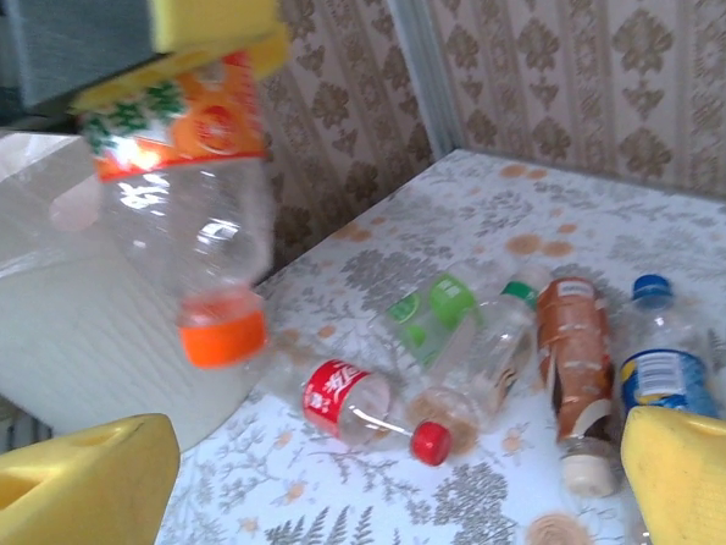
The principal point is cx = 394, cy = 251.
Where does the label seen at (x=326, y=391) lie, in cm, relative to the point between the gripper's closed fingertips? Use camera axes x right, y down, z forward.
(-5.7, 8.1, 30.2)
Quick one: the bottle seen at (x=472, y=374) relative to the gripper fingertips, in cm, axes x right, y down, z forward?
(6.3, 6.4, 29.2)
